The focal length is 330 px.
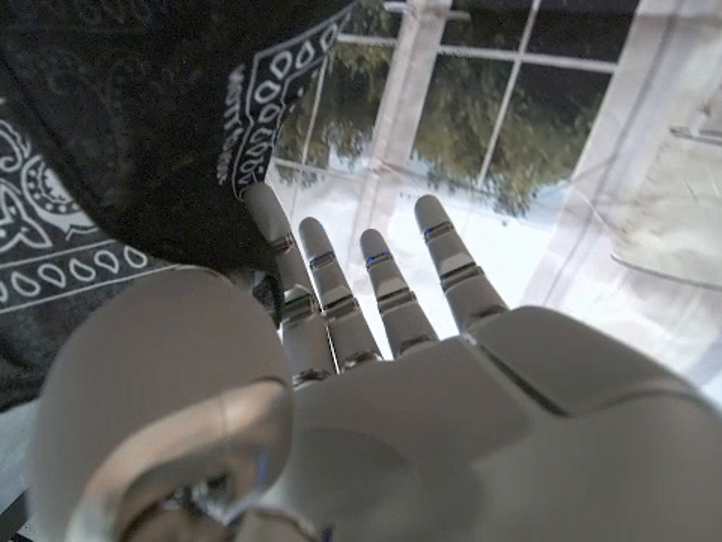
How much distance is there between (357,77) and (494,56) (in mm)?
132

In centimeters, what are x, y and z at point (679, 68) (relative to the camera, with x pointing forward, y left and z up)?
(31.3, -25.5, 15.1)

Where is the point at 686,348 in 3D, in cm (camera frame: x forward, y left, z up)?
(37.3, -31.5, -7.1)

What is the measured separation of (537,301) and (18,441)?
4.493 feet

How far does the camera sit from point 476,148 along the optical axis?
1.151 feet

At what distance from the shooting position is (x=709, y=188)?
33.2 centimetres

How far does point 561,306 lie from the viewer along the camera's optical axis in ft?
1.25

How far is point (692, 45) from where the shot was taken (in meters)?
0.31

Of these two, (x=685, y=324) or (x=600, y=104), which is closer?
(x=600, y=104)

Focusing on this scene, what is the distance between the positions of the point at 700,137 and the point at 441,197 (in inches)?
8.10

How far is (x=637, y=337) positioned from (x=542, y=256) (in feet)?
0.40

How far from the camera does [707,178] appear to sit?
0.33 m

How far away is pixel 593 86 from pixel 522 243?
133 millimetres

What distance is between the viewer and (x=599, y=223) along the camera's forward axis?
348mm

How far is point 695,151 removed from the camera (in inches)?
12.84

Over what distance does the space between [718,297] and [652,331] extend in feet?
0.18

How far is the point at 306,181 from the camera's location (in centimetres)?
39.6

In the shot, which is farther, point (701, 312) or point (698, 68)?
point (701, 312)

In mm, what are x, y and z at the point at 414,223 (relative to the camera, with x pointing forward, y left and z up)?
(375, -55, 47)

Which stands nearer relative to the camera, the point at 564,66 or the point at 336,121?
the point at 564,66

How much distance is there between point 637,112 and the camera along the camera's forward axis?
1.060ft
